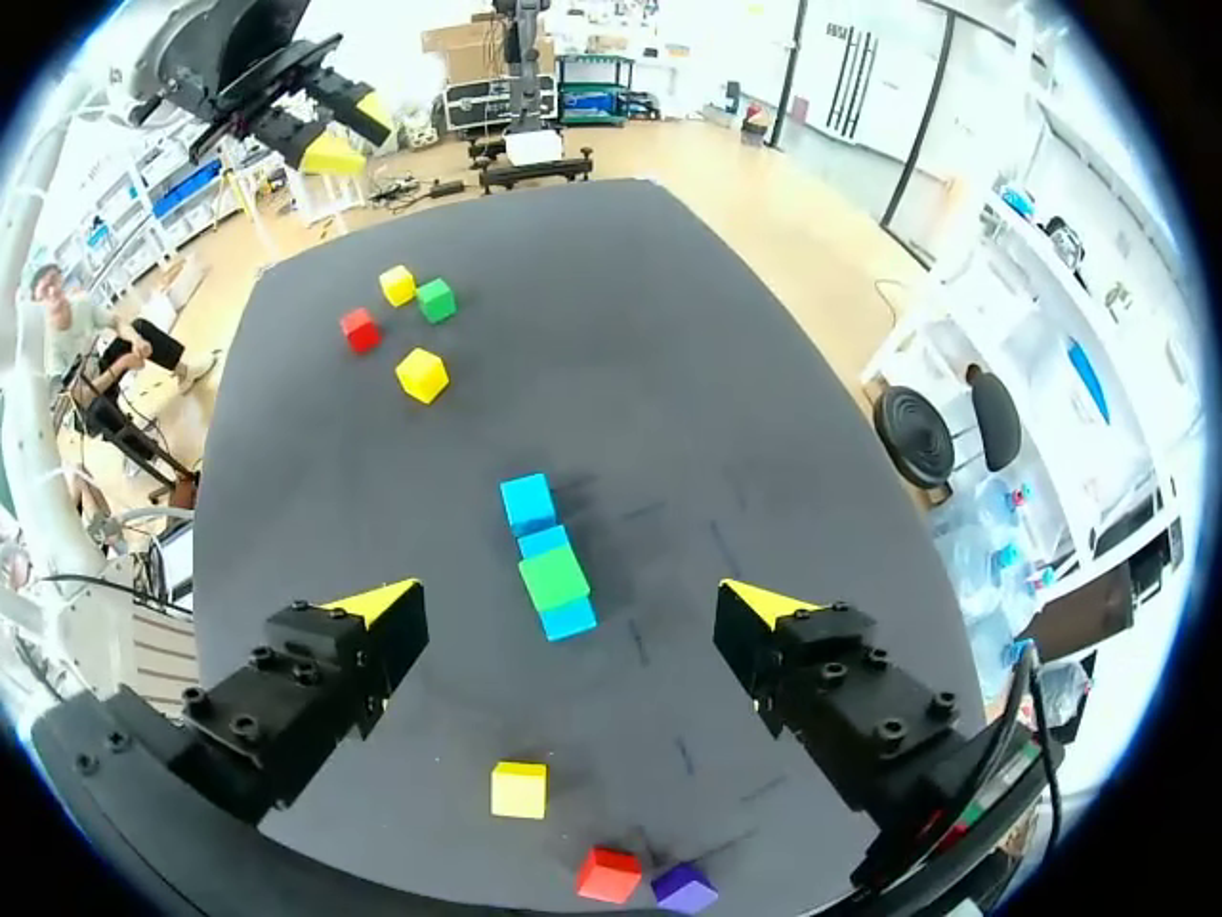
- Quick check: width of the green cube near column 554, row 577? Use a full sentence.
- The green cube near column 554, row 577 is approximately 1.2 inches in width.
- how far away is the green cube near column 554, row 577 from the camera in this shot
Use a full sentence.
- From the viewpoint of this photo, the green cube near column 554, row 577 is 8.1 inches away.
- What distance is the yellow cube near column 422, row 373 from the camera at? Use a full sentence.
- The distance from the camera to the yellow cube near column 422, row 373 is 12.1 inches.
